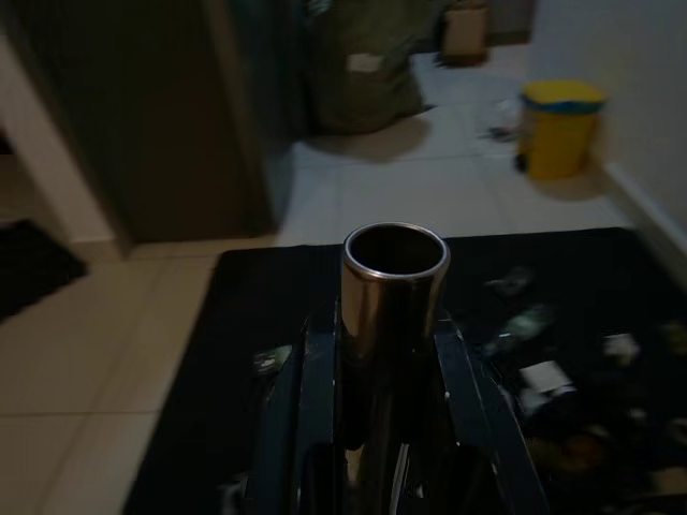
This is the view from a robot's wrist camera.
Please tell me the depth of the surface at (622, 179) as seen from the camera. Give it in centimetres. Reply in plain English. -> That's 111.3 centimeters.
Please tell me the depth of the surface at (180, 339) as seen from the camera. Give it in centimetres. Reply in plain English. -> That's 93.3 centimeters.
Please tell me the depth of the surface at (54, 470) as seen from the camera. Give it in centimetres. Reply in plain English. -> That's 75.7 centimeters.
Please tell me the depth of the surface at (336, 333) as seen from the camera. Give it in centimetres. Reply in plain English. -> That's 8.4 centimeters.
